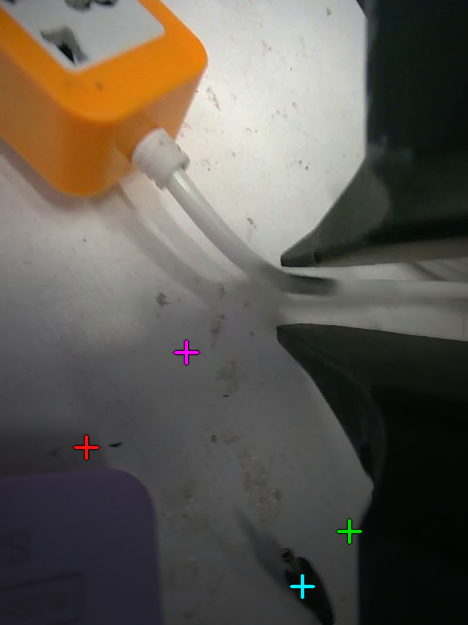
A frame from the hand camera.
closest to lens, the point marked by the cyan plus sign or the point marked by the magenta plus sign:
the point marked by the cyan plus sign
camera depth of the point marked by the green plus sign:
146 millimeters
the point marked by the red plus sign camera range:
113 millimeters
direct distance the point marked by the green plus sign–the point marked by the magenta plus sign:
83 millimeters
